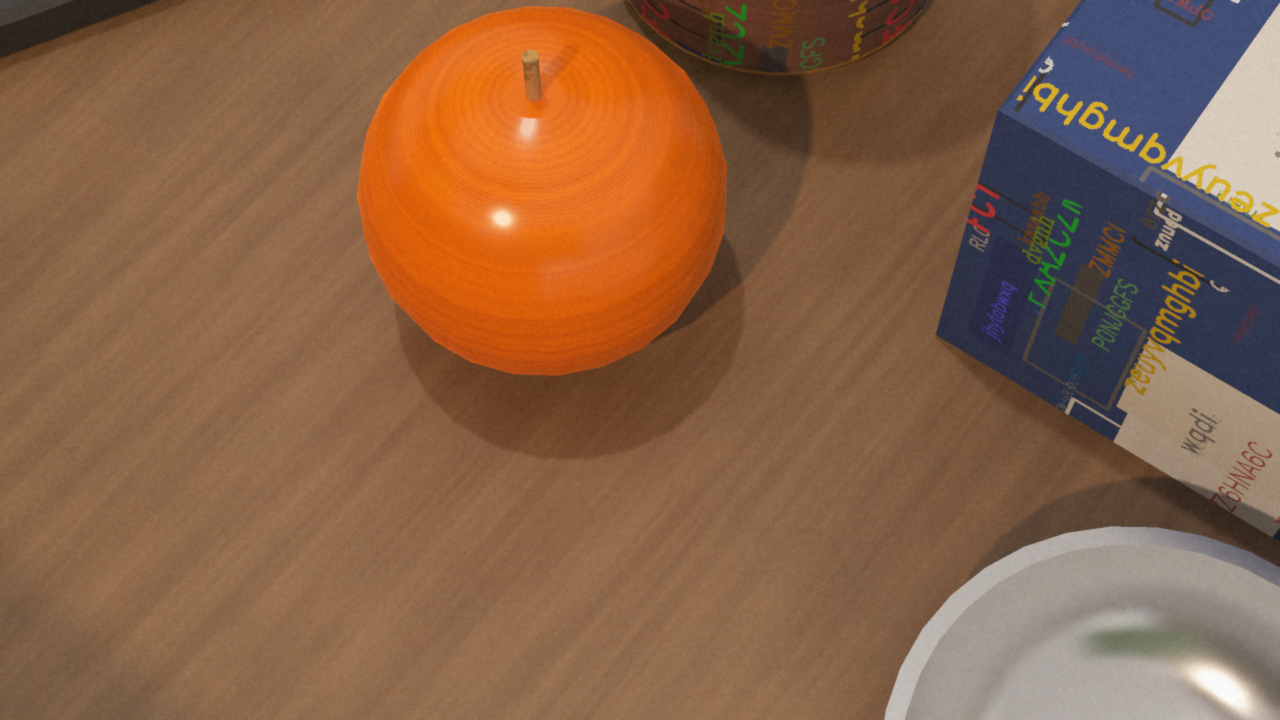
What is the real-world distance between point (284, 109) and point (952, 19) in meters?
0.13

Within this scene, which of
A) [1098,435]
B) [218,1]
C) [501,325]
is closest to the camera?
[501,325]

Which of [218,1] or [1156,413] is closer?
[1156,413]

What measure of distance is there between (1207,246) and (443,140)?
116 mm

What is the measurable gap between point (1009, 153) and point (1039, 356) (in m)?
0.05

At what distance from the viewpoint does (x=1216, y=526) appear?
32.7cm

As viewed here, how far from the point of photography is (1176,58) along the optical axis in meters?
0.28

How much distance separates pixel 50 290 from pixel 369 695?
0.10m

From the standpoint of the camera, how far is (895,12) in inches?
14.20

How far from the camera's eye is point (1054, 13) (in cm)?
37.7

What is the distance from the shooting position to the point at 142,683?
31.6 cm

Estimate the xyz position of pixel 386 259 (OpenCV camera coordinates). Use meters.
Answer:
(-0.041, -0.016, 0.311)

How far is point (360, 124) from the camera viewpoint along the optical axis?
366 mm

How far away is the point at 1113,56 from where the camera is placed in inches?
11.17

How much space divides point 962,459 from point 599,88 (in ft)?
0.30

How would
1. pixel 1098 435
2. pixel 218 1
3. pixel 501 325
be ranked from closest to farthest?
pixel 501 325 < pixel 1098 435 < pixel 218 1

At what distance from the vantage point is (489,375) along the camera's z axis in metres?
0.34

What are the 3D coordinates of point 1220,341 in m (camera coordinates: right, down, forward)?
(0.088, -0.003, 0.291)

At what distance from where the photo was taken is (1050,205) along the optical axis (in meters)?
0.29

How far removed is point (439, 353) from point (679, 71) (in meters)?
0.07

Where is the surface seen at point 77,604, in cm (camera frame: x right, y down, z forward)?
(-9.5, 4.1, 32.3)

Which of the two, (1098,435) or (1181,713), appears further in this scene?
(1098,435)

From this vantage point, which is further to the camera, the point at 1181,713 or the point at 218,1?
the point at 218,1
